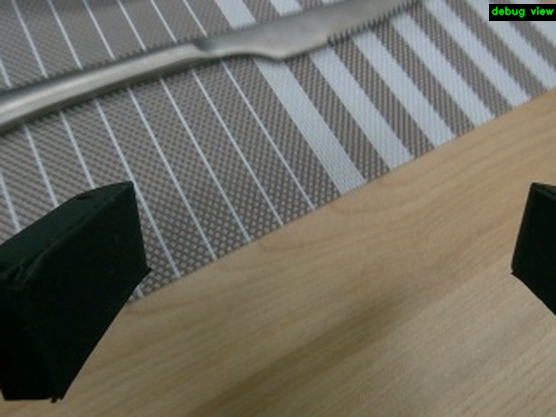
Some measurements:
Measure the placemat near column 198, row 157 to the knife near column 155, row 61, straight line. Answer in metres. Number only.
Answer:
0.043
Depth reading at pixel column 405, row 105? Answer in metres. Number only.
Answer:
0.154
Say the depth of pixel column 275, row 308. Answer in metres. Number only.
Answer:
0.122
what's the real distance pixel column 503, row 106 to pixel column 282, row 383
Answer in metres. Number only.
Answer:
0.144
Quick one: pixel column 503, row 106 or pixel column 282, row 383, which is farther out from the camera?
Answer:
pixel column 503, row 106
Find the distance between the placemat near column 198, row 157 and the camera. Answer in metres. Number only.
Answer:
0.141
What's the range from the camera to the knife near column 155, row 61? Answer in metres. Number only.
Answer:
0.149
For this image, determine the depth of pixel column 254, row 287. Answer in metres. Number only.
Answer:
0.125
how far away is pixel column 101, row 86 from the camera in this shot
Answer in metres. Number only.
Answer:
0.145
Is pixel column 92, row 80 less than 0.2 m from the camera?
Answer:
Yes.
